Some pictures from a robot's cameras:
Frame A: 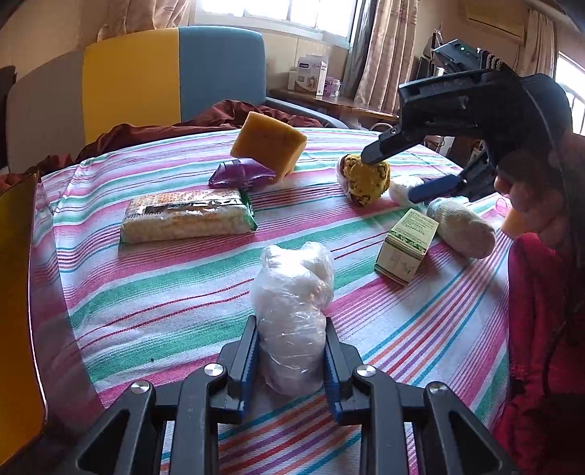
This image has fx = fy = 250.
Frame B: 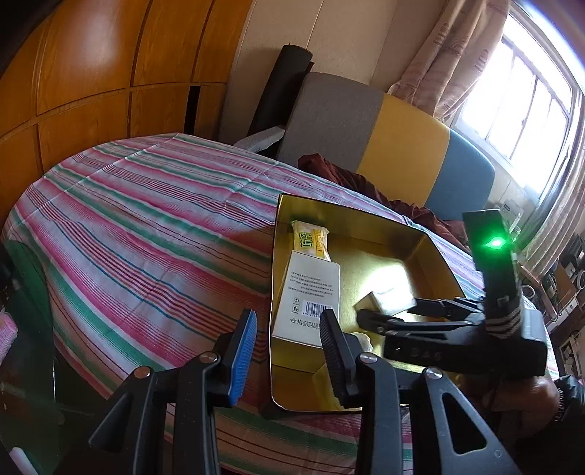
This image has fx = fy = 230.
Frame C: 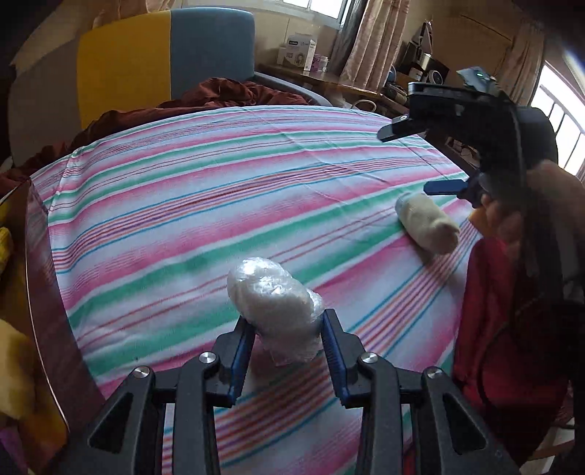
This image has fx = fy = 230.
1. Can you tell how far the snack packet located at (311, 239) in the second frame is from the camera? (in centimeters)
28.7 cm
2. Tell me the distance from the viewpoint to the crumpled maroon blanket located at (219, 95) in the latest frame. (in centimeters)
46.5 cm
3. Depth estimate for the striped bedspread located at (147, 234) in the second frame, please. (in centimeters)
25.6 cm
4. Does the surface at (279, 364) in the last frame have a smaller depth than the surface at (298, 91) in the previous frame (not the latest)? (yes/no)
yes
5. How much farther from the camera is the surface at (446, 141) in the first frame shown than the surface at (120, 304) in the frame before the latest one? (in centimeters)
168.8 cm
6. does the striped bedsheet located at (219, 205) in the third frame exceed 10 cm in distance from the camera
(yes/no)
yes
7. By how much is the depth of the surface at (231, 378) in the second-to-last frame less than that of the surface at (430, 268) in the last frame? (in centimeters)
12.9 cm
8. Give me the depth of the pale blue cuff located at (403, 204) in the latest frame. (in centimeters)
21.6 cm
